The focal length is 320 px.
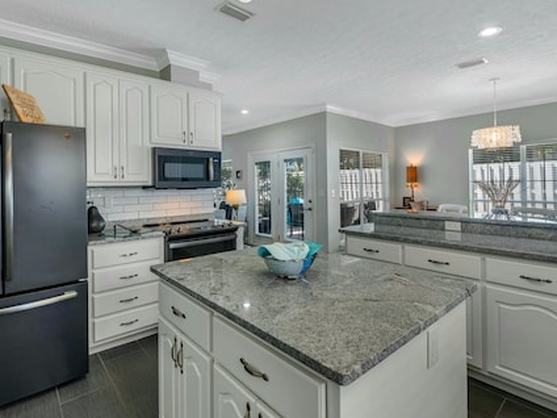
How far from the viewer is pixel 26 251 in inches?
75.8

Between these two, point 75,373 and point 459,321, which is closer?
point 459,321

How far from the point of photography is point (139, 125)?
9.57ft

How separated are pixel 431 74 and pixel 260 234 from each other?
416 cm

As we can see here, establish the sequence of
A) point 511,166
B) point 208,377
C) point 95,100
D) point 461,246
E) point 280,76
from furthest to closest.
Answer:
point 511,166 → point 280,76 → point 95,100 → point 461,246 → point 208,377

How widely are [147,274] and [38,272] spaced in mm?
858

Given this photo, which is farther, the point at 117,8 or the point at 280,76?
the point at 280,76

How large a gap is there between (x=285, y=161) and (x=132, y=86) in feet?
11.2

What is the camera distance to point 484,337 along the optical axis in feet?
6.75

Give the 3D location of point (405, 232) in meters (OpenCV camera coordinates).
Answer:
(1.07, 0.19, 2.70)

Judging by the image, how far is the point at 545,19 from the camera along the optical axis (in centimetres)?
246

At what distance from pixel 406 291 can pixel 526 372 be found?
1.32 metres

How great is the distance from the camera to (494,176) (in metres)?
5.44

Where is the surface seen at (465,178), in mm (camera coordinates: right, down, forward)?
(3351, -572, 5682)

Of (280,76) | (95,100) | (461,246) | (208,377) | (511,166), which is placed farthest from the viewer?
(511,166)

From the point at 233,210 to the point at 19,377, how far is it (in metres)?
4.85

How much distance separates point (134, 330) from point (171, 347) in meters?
1.46

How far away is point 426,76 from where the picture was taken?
382cm

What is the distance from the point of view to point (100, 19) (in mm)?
2369

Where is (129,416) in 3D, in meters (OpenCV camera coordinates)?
(-0.87, 1.20, 1.88)

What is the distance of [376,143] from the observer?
20.3 feet

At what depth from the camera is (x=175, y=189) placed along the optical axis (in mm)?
3426

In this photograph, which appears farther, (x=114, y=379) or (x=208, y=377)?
(x=114, y=379)
